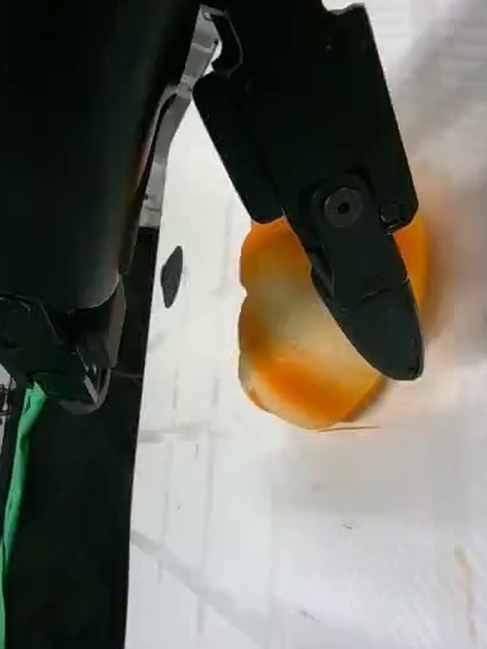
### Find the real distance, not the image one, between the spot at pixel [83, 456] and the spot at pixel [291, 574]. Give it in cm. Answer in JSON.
{"value_cm": 65.1}

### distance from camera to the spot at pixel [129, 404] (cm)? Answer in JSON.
{"value_cm": 82.5}

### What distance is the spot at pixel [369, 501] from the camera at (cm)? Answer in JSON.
{"value_cm": 16.3}

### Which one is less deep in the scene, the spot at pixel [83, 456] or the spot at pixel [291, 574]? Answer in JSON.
{"value": "spot at pixel [291, 574]"}

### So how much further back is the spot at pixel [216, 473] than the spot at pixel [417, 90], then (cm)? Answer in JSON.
{"value_cm": 11.8}

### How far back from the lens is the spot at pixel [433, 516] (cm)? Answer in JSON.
{"value_cm": 13.8}

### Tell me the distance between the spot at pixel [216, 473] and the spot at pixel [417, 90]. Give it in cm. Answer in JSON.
{"value_cm": 22.0}

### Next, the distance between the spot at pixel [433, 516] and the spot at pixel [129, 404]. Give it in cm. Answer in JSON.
{"value_cm": 73.3}

